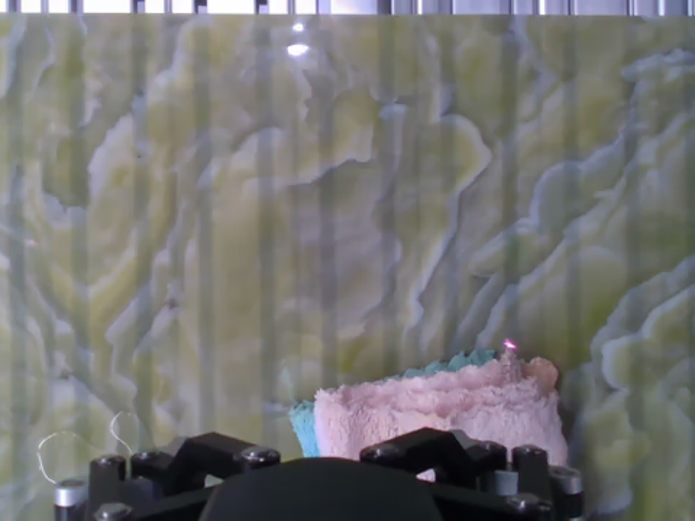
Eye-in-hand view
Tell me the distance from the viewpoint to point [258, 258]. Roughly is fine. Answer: 42 cm.
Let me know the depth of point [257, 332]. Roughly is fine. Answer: 42 cm.
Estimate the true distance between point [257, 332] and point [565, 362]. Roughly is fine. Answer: 20 cm.
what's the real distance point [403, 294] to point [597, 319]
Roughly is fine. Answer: 13 cm.
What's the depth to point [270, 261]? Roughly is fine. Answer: 42 cm.
